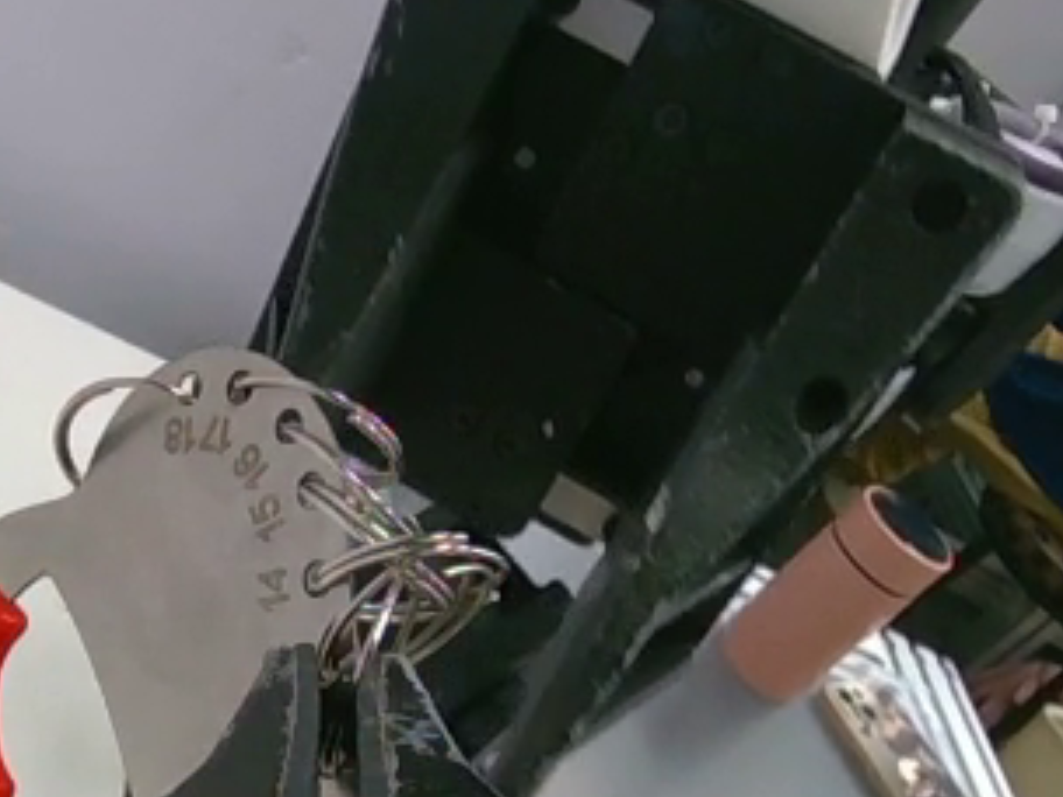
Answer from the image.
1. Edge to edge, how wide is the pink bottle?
60 mm
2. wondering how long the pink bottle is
144 mm
